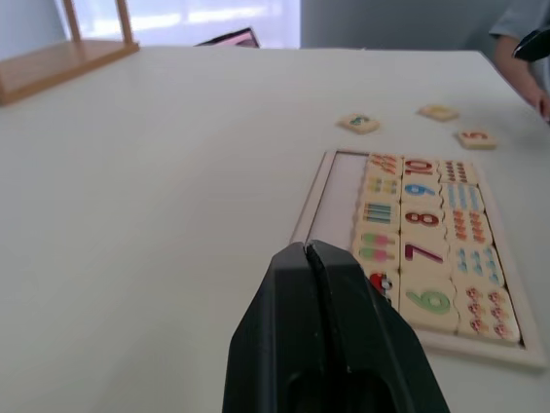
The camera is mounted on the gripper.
> i need the depth for the puzzle board at <485, 351>
Use centimeters.
About 17.3 cm from the camera.
> Camera-wise, the spot at pixel <458, 116> or the spot at pixel <74, 81>, which is closer?
Looks like the spot at pixel <458, 116>.
> Can you tell me which is farther away, the spot at pixel <494, 281> or the spot at pixel <307, 176>?
The spot at pixel <307, 176>.
> checking depth order, the spot at pixel <465, 126> or the spot at pixel <476, 365> nearer the camera?
The spot at pixel <476, 365> is closer.
